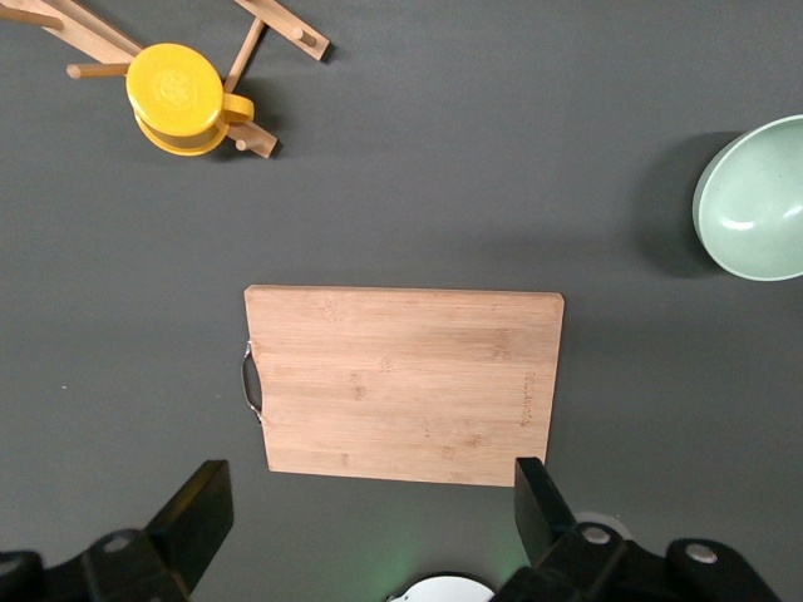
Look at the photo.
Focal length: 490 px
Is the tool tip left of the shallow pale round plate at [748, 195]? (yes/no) Yes
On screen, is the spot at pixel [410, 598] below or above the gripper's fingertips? Below
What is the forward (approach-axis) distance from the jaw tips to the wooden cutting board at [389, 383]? 0.368m
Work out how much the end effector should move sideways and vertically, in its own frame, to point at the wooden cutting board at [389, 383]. Left: 0.008m; down: 0.055m
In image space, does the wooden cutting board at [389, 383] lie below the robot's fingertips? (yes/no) No
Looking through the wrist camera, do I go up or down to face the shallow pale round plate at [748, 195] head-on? Up
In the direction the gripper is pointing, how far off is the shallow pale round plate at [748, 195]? 0.283m
